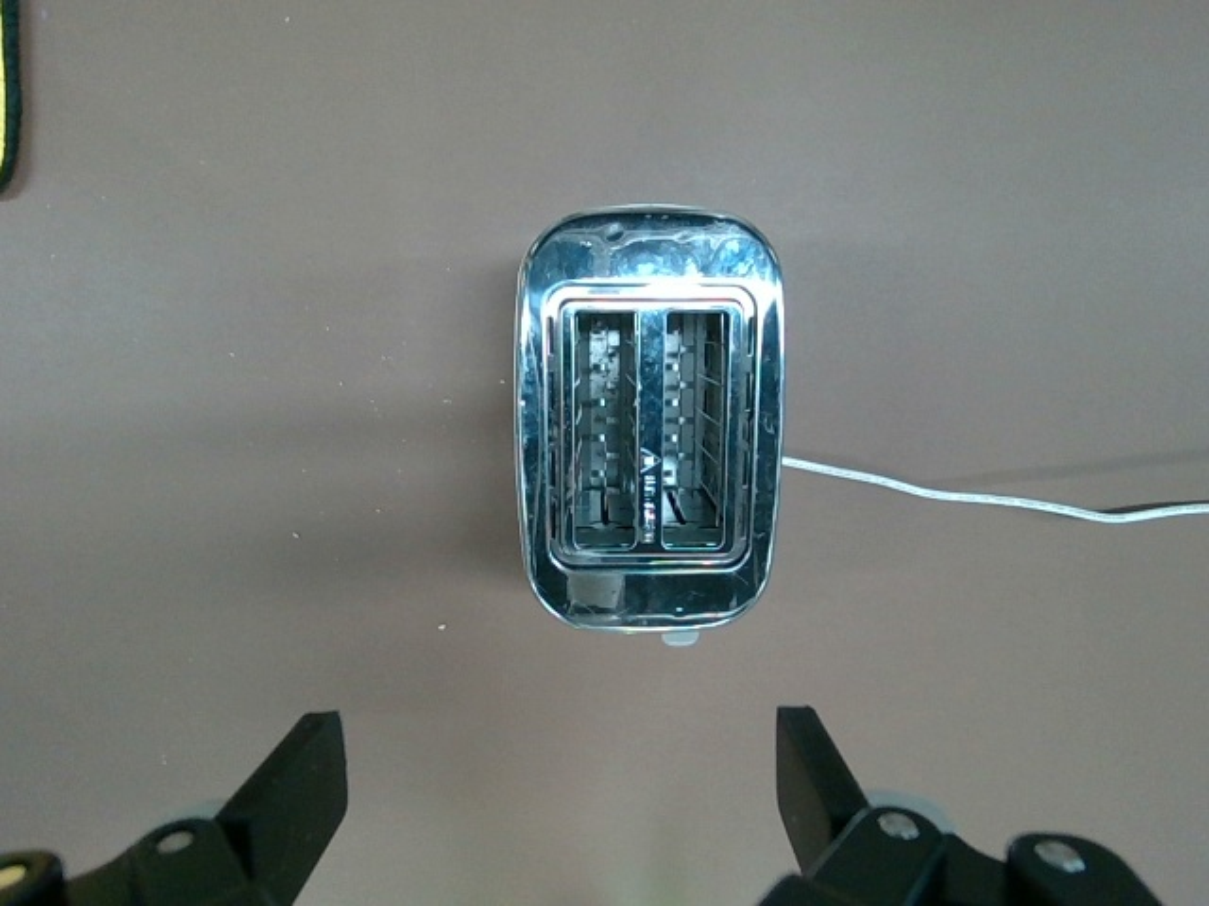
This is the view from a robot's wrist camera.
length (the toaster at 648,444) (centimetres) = 24.4
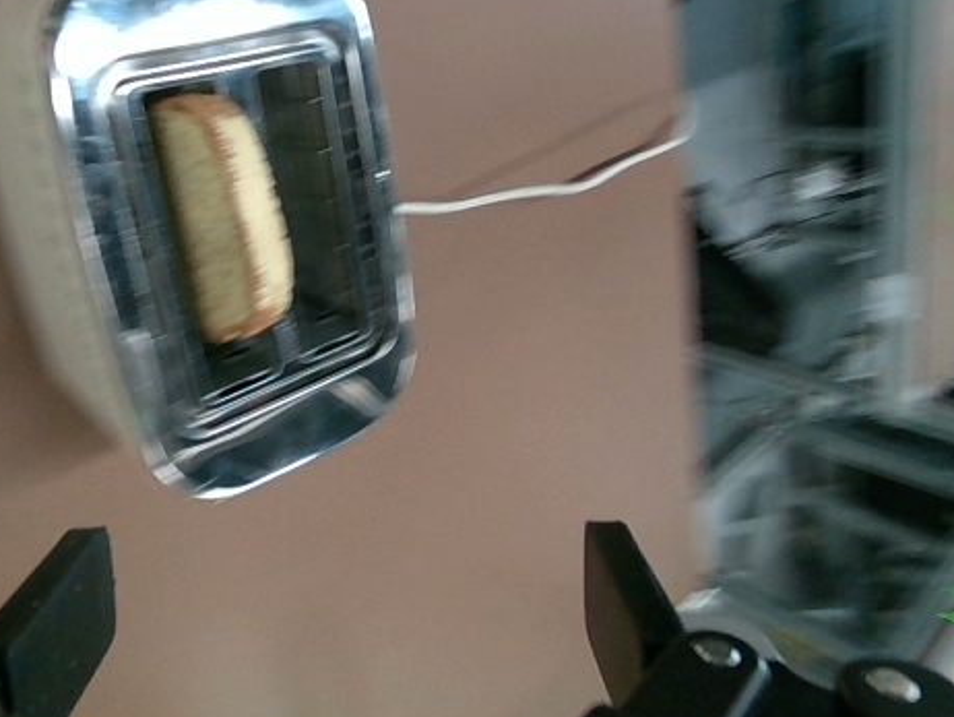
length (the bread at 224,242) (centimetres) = 10.0
